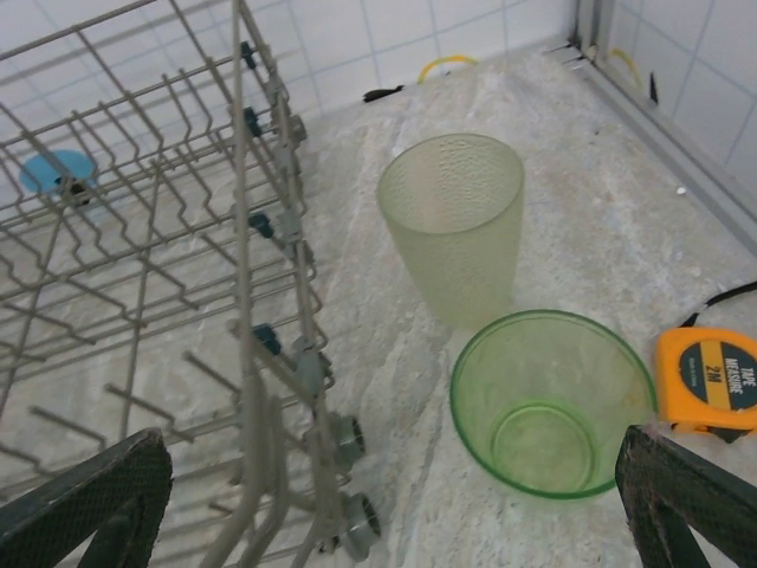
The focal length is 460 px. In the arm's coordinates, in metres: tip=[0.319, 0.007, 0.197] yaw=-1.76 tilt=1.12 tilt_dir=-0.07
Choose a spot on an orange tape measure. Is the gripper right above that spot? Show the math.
Orange tape measure: pixel (710, 379)
Spot straight below the gripper: (477, 564)
Gap right in the picture ~ 0.136 m
Gap up in the picture ~ 0.081 m
Picture right, in the arm's axes = (cos(yaw), sin(yaw)) = (cos(-1.76), sin(-1.76)) = (-0.188, -0.982)
Picture up, in the arm's axes = (-sin(yaw), cos(yaw)) = (0.982, -0.188)
Move = gap right * picture right + gap up * picture up = 0.136 * (-0.188, -0.982) + 0.081 * (0.982, -0.188) = (0.054, -0.149) m
Goal = tip + move = (0.319, 0.007) + (0.054, -0.149) = (0.373, -0.142) m
Distance to move = sqrt(0.054**2 + (-0.149)**2) = 0.158 m
Lined up (within 0.02 m)? 0.158 >= 0.02, so no
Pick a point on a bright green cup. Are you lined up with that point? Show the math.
Bright green cup: pixel (550, 402)
Spot straight below the gripper: (477, 564)
Gap right in the picture ~ 0.054 m
Gap up in the picture ~ 0.082 m
Picture right, in the arm's axes = (cos(yaw), sin(yaw)) = (cos(-1.76), sin(-1.76)) = (-0.188, -0.982)
Picture up, in the arm's axes = (-sin(yaw), cos(yaw)) = (0.982, -0.188)
Move = gap right * picture right + gap up * picture up = 0.054 * (-0.188, -0.982) + 0.082 * (0.982, -0.188) = (0.070, -0.068) m
Goal = tip + move = (0.319, 0.007) + (0.070, -0.068) = (0.389, -0.061) m
Distance to move = sqrt(0.070**2 + (-0.068)**2) = 0.098 m
Lined up (within 0.02 m)? 0.098 >= 0.02, so no
